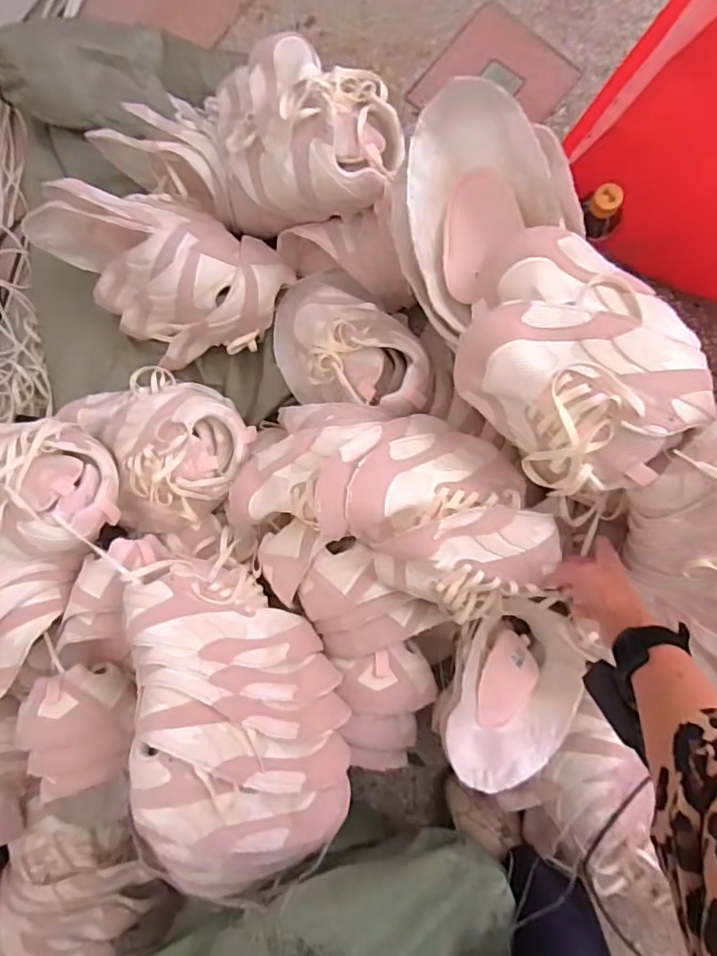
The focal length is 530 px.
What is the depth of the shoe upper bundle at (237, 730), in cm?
57.6
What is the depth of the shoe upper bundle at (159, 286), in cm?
72.9
